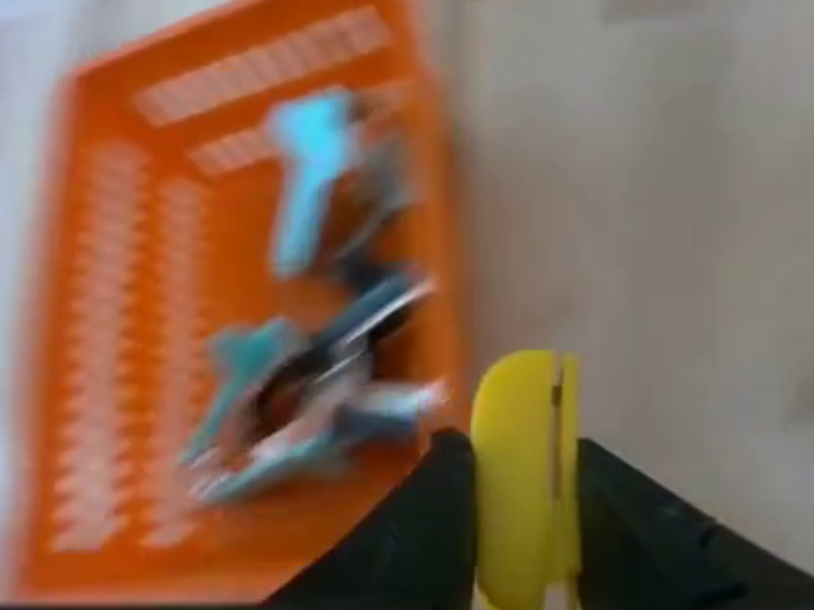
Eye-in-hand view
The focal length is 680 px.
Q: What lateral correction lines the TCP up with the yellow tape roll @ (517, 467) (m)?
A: Left: 0.002 m
